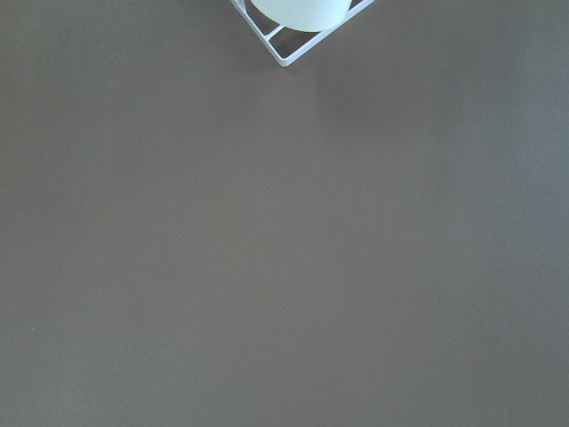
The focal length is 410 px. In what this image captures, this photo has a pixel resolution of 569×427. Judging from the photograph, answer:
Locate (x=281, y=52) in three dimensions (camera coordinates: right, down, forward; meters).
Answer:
(-0.003, -0.140, 0.355)

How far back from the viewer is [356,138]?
357 mm

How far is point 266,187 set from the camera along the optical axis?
1.174 ft

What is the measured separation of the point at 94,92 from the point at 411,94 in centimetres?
27.6

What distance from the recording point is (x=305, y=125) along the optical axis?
358 millimetres

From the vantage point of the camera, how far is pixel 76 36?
1.197 feet

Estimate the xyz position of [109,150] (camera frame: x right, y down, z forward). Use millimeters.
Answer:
(-153, -57, 362)

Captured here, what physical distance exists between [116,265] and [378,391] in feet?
0.818

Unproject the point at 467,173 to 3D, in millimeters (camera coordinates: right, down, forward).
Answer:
(156, -36, 354)

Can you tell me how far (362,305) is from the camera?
35.4 centimetres

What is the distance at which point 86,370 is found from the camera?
358 millimetres

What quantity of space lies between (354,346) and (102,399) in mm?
222

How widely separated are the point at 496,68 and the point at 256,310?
0.960ft

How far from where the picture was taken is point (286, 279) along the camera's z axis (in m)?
0.356

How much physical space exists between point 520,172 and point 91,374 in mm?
409

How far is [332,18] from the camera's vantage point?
0.273m

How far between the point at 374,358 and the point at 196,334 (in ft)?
0.504

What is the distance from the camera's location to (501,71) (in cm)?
35.5
